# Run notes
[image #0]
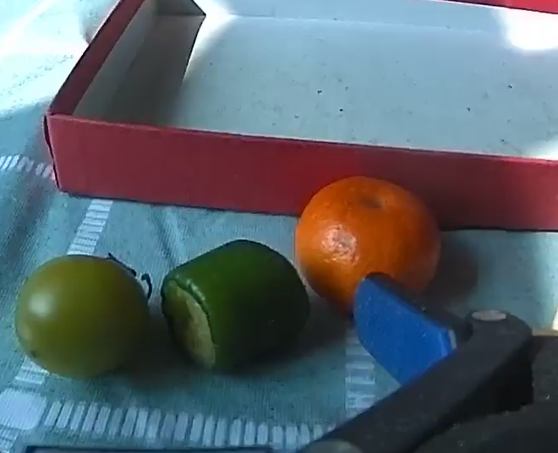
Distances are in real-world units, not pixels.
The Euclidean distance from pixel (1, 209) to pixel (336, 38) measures 20.9 cm.
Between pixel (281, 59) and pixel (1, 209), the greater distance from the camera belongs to pixel (281, 59).
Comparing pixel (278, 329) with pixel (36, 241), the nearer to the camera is pixel (278, 329).
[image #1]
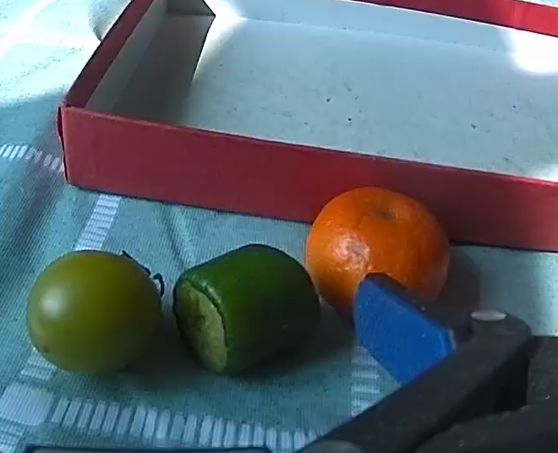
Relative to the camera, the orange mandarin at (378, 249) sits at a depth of 18.1 cm.
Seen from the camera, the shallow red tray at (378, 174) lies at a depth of 20.8 cm.
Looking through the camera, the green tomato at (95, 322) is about 15.0 cm away.
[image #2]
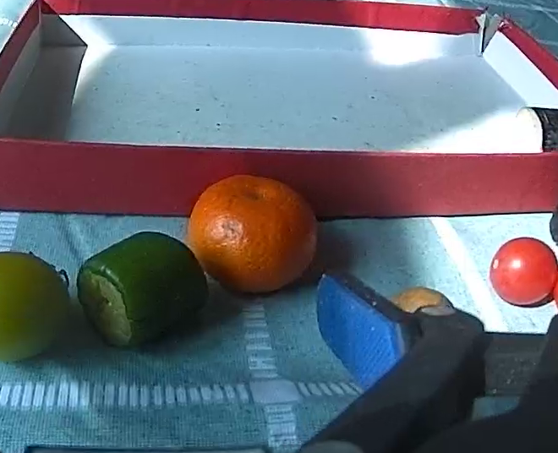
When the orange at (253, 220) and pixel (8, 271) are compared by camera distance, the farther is the orange at (253, 220).
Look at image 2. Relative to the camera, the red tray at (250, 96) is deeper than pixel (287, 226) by 12.9 cm.
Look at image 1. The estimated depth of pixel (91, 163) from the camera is 21.5 cm.
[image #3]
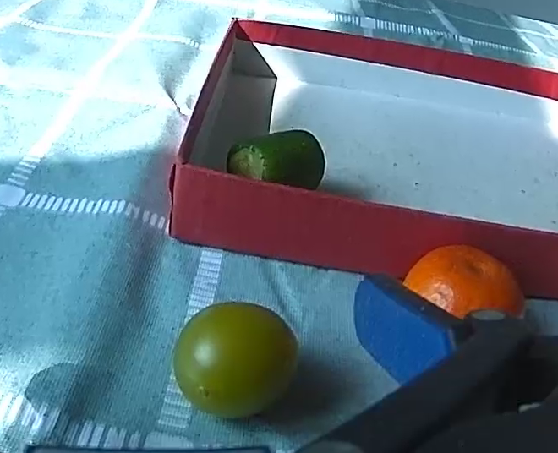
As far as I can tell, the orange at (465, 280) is 20.2 cm from the camera.
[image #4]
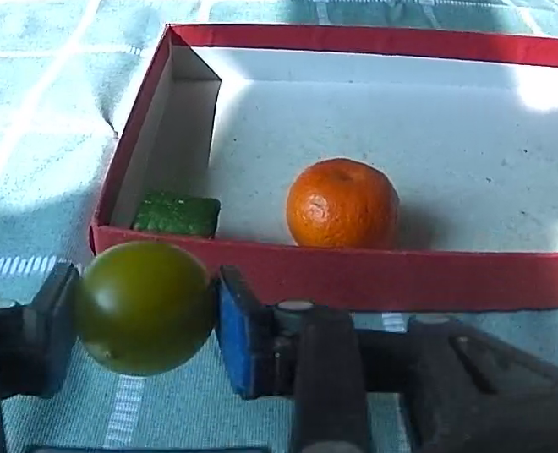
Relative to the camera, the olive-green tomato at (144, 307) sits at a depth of 12.6 cm.
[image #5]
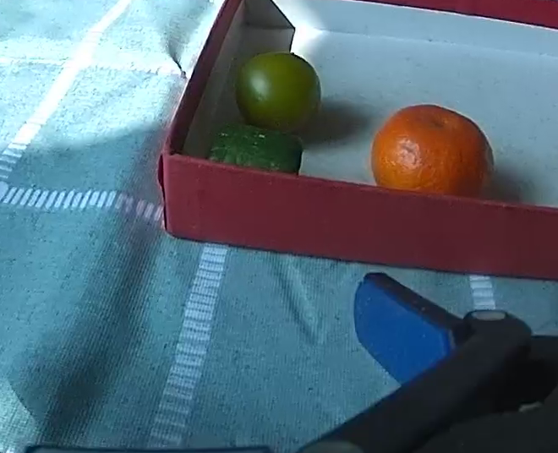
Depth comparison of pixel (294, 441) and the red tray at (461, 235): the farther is the red tray at (461, 235).
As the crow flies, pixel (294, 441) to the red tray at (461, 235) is 8.2 cm.
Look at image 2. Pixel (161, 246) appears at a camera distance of 18.8 cm.
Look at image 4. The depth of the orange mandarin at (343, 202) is 23.2 cm.
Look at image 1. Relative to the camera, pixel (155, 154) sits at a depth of 20.9 cm.
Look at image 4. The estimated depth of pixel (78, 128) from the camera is 31.6 cm.
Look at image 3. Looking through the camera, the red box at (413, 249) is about 23.3 cm away.
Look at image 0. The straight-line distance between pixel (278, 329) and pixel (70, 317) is 5.4 cm.
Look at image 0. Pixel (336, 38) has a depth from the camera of 33.9 cm.
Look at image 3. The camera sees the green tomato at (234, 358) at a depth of 16.4 cm.
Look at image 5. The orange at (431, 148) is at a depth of 20.7 cm.
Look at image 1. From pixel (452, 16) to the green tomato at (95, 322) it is 29.8 cm.
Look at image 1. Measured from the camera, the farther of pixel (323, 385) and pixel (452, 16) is pixel (452, 16).
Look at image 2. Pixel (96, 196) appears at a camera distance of 23.7 cm.
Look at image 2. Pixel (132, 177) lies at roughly 23.3 cm from the camera.
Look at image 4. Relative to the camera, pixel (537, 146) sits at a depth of 32.7 cm.
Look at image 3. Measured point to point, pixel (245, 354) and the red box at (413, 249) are 9.2 cm apart.
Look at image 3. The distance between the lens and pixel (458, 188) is 31.0 cm.
